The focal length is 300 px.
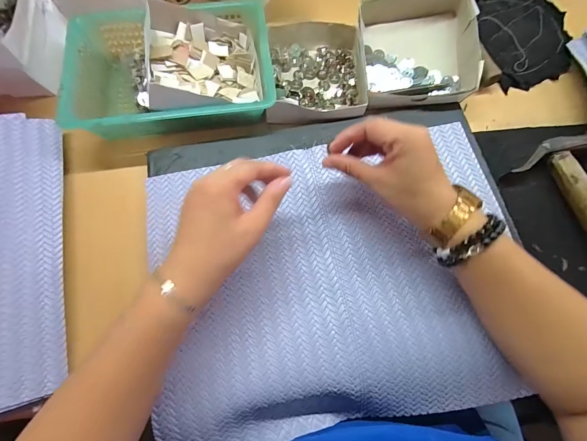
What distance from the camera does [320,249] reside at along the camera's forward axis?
32.9cm

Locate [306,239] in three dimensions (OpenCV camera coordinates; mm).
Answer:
(15, 21, 333)

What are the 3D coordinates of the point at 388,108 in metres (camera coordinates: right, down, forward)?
(0.123, -0.145, 0.389)

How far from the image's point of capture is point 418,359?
29.5cm

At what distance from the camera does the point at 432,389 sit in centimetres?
29.9

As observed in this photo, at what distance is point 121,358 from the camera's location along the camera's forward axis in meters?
0.211

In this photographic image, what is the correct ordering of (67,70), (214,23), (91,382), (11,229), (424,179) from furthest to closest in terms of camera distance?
1. (214,23)
2. (67,70)
3. (11,229)
4. (424,179)
5. (91,382)

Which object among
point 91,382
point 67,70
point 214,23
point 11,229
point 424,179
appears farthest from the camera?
point 214,23

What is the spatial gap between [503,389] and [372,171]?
0.254 meters

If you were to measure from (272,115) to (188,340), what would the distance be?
0.944 feet

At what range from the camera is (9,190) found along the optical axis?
33.3cm

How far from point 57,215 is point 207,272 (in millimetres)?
229

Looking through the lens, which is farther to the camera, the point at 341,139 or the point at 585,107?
the point at 585,107

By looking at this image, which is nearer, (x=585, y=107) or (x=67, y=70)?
(x=67, y=70)

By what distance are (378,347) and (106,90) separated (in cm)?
46.4

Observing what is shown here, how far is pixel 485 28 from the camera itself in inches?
17.57

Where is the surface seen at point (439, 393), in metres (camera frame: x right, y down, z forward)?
(0.145, 0.172, 0.300)

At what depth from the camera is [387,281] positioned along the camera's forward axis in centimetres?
31.9

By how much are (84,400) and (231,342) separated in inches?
4.88

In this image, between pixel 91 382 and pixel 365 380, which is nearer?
pixel 91 382

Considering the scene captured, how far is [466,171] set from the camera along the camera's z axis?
0.359 m

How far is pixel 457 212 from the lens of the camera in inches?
10.47

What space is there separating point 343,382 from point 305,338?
0.173ft
